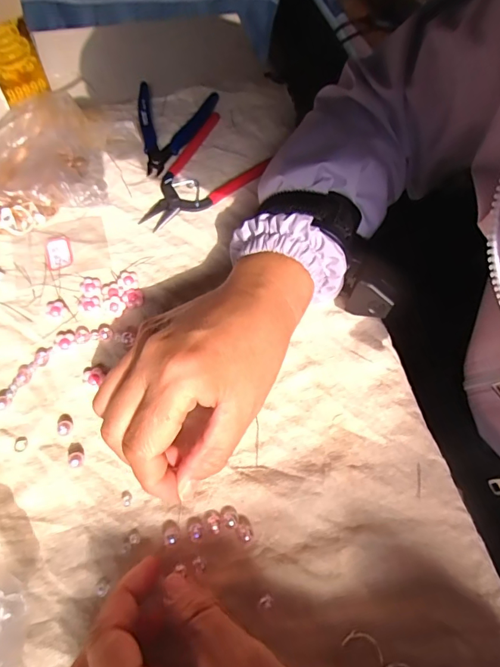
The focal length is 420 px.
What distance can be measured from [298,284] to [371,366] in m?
0.087

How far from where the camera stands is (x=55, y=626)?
22.8 centimetres

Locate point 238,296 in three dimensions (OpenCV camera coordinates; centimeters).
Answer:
(-0.7, -2.3, 25.5)

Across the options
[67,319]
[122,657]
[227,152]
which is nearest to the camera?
[122,657]

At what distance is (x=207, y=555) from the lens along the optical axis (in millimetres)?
248

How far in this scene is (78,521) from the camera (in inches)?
9.82

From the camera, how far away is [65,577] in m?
0.236

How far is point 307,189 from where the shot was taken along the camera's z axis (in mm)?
293

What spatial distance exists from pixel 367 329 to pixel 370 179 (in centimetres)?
10.8

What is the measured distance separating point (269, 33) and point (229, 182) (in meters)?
1.037

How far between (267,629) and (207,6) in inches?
49.54

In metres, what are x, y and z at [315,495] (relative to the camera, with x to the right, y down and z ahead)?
(0.039, 0.097, 0.264)

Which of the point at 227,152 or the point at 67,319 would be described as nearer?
the point at 67,319

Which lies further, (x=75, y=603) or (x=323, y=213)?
(x=323, y=213)

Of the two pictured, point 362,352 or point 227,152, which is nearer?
point 362,352

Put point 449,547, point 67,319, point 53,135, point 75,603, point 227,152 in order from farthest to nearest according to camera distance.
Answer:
point 227,152 > point 53,135 > point 67,319 > point 449,547 > point 75,603

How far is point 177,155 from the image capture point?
377 millimetres

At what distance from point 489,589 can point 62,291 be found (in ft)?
1.089

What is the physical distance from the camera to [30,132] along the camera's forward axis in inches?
12.67

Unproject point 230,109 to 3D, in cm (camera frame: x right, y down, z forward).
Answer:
(-2.0, -22.5, 41.4)

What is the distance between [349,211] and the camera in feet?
0.946

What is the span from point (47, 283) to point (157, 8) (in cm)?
100.4

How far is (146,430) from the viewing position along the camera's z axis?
213 mm
